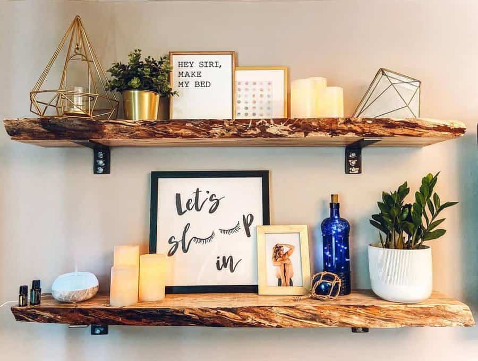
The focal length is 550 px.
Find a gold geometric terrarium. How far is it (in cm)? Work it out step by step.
Pixel: (74, 81)
Edge pixels: (71, 116), (78, 16)
Apparent size = sqrt((78 - 71)**2 + (116 - 16)**2) = 100 px
Physical size ~ 31.0 cm
Distance = focal length * physical size / apparent size = 550 * 31.0 / 100 = 170.5 cm
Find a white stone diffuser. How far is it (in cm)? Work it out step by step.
Pixel: (75, 286)
Edge pixels: (51, 291), (97, 283)
Apparent size = sqrt((97 - 51)**2 + (291 - 283)**2) = 47 px
Physical size ~ 13.4 cm
Distance = focal length * physical size / apparent size = 550 * 13.4 / 47 = 156.8 cm
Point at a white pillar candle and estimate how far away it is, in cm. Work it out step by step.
Pixel: (152, 277)
Edge pixels: (150, 301), (154, 253)
Apparent size = sqrt((154 - 150)**2 + (301 - 253)**2) = 48 px
Physical size ~ 13.9 cm
Distance = focal length * physical size / apparent size = 550 * 13.9 / 48 = 159.3 cm
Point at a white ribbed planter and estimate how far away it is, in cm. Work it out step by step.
Pixel: (401, 273)
Edge pixels: (368, 263), (432, 284)
Apparent size = sqrt((432 - 368)**2 + (284 - 263)**2) = 67 px
Physical size ~ 18.6 cm
Distance = focal length * physical size / apparent size = 550 * 18.6 / 67 = 152.7 cm
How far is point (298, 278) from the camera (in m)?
1.65
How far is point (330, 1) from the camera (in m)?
1.74
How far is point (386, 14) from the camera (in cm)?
173.4
